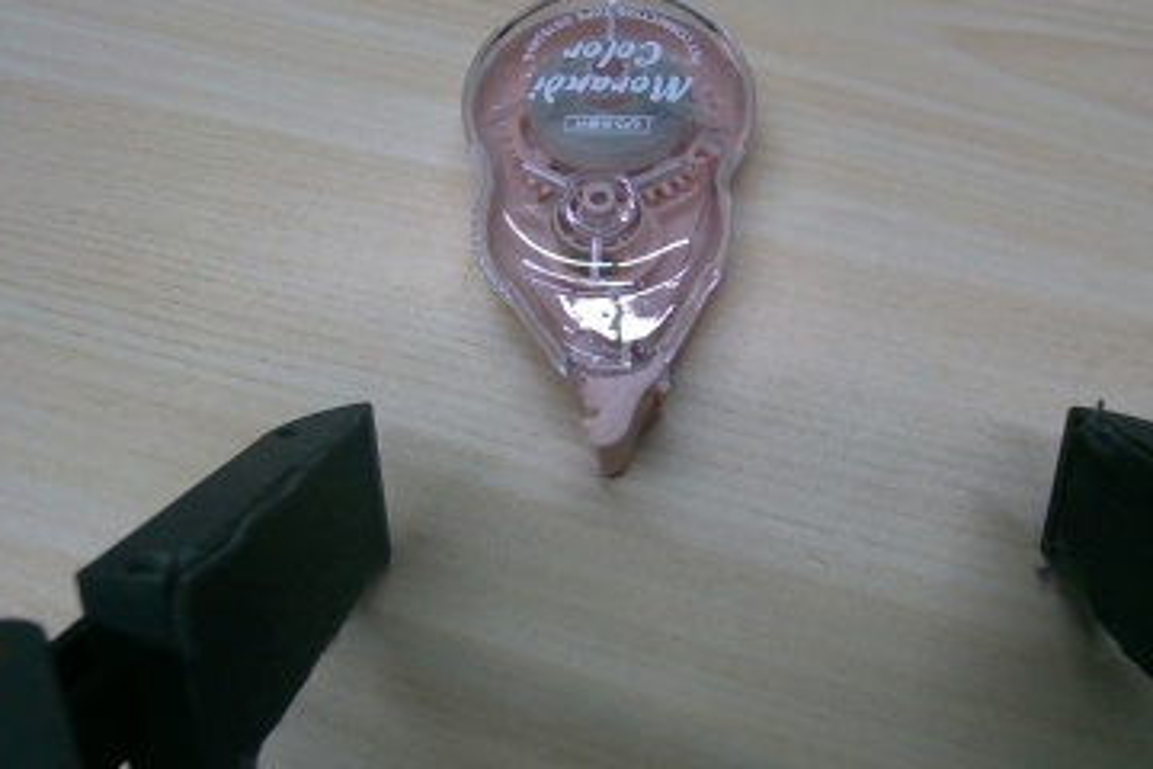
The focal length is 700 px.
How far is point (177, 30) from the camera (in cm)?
15.0
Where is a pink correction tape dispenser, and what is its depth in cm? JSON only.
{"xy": [610, 88], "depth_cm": 11.7}
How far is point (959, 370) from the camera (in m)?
0.112
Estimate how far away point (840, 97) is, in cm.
14.0
